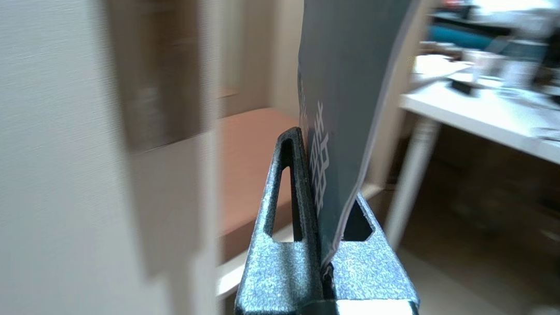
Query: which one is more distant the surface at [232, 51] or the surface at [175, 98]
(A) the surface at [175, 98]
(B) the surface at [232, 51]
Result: (B) the surface at [232, 51]
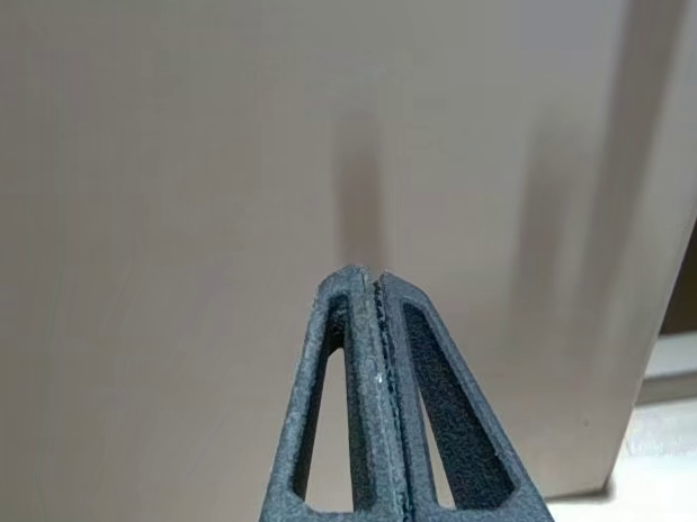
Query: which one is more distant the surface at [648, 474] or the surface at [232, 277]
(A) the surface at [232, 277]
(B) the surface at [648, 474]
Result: (B) the surface at [648, 474]
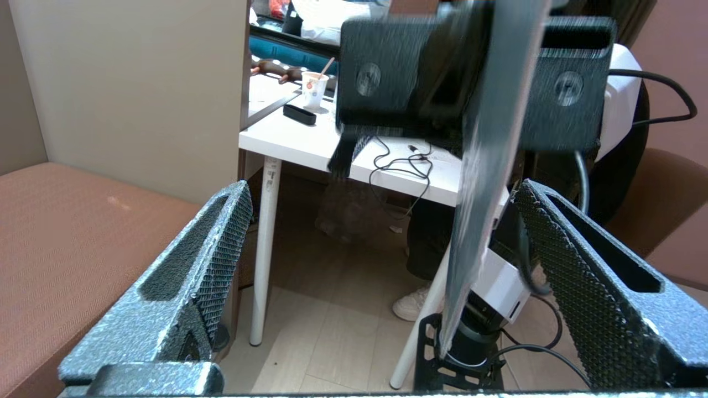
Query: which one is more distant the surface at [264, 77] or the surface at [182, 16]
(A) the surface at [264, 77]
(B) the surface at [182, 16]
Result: (A) the surface at [264, 77]
